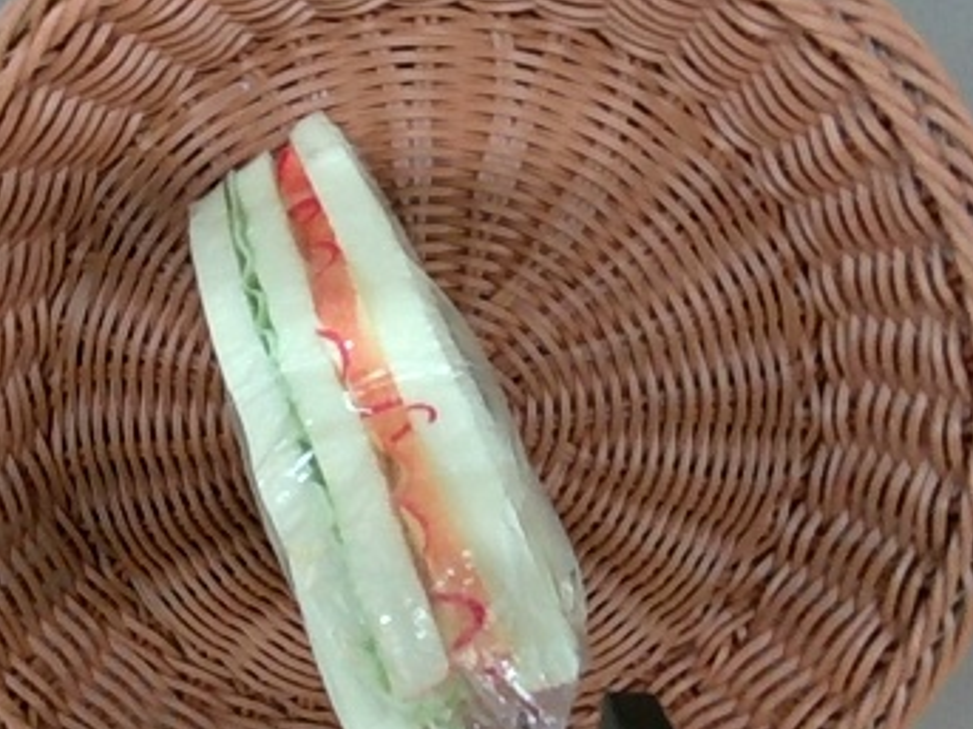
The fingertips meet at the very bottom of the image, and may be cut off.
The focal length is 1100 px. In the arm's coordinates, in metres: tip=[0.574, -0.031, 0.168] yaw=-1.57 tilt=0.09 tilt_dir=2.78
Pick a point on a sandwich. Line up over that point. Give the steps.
Sandwich: pixel (373, 469)
Going straight down, the gripper lands at: (313, 534)
Error right in the picture ≈ 0.012 m
Error up in the picture ≈ 0.012 m
Picture right, in the arm's axes = (cos(yaw), sin(yaw)) = (cos(-1.57), sin(-1.57)) = (0.001, -1.000)
Picture up, in the arm's axes = (-sin(yaw), cos(yaw)) = (1.000, 0.001)
Move = error right × picture right + error up × picture up = 0.012 × (0.001, -1.000) + 0.012 × (1.000, 0.001) = (0.012, -0.012) m
Goal = tip + move = (0.574, -0.031) + (0.012, -0.012) = (0.586, -0.043) m
Length of the move = √(0.012² + (-0.012)²) = 0.017 m
Lined up before the move (within 0.02 m)? 0.017 < 0.02, so yes
